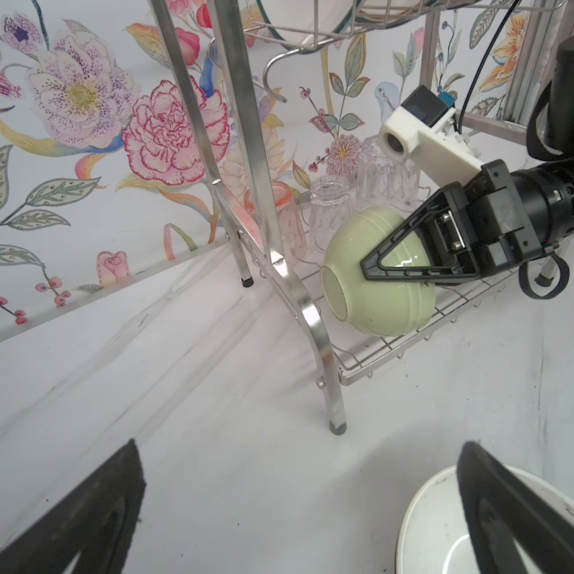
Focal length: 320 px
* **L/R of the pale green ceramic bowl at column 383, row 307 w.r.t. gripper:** Right
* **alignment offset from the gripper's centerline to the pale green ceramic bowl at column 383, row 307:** Right 7 centimetres, down 5 centimetres
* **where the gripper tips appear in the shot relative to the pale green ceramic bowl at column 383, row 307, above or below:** Below
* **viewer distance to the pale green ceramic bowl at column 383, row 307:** 26 centimetres
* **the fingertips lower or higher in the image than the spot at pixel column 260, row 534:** Higher
